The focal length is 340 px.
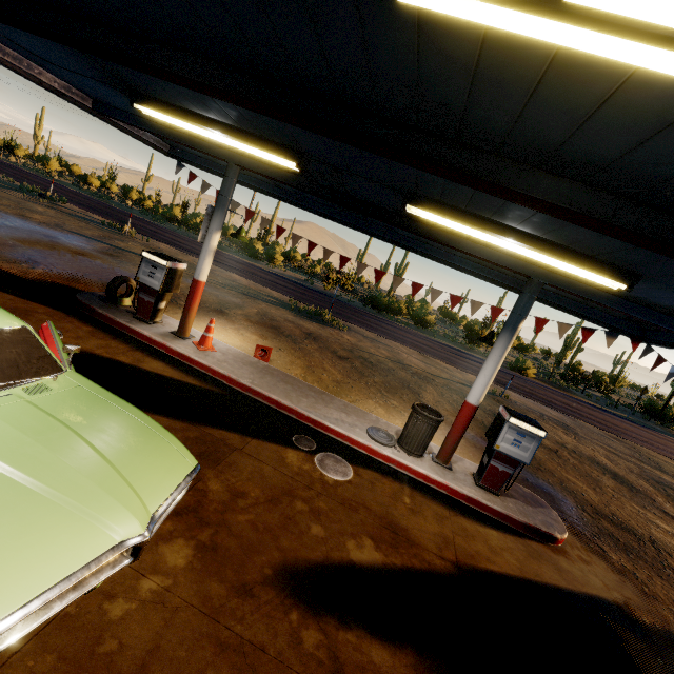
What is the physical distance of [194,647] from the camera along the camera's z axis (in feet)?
8.48

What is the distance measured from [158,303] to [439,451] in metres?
6.85

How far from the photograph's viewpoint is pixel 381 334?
17.8 meters

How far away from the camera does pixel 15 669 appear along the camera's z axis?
2.13 metres

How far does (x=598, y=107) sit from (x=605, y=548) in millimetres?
8061

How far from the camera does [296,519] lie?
417cm

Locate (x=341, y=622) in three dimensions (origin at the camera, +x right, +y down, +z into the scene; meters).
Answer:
(0.04, 2.71, 3.20)

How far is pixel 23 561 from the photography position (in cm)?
191

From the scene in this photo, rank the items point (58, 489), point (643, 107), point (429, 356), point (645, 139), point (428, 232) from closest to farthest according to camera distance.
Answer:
point (643, 107)
point (645, 139)
point (58, 489)
point (428, 232)
point (429, 356)

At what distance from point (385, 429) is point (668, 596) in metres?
5.41

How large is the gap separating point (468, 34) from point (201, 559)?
14.4 ft

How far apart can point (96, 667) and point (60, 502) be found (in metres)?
1.15

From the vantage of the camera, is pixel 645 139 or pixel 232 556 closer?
pixel 645 139

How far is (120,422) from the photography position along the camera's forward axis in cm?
314

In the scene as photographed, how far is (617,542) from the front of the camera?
6.87 m

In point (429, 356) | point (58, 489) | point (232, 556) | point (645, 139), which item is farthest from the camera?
point (429, 356)

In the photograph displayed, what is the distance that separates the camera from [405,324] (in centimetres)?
2673

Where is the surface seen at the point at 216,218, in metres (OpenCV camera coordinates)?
(-2.54, -2.49, 7.09)

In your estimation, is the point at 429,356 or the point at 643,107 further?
the point at 429,356

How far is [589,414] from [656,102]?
21422 millimetres

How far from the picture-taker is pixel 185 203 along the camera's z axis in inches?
2712

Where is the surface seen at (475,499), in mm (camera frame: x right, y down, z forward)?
(2467, 2899, 6004)

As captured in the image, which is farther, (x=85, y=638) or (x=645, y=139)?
(x=85, y=638)
